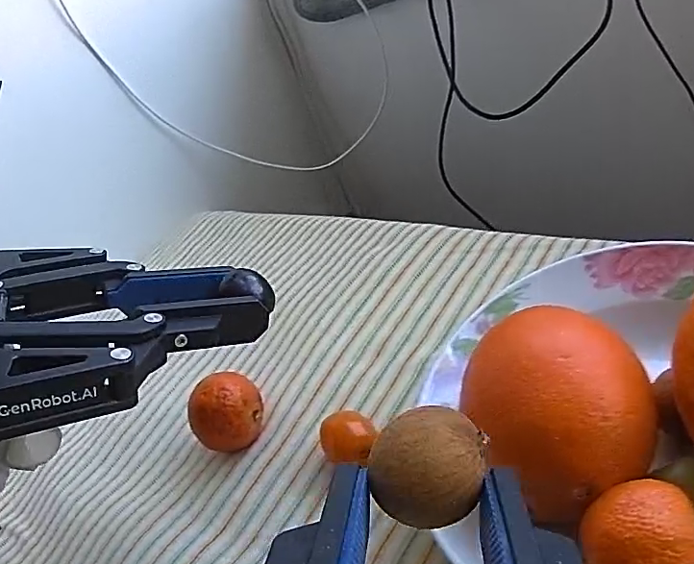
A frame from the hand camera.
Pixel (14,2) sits 396 millimetres from the camera.
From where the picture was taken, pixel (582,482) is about 148 millimetres away.
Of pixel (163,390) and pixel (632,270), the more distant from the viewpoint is pixel (163,390).
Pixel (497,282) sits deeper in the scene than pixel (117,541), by 55 millimetres.
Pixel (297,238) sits 434 millimetres from the camera.
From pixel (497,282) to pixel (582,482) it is 172 millimetres.
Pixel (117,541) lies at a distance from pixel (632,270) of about 274 millimetres.
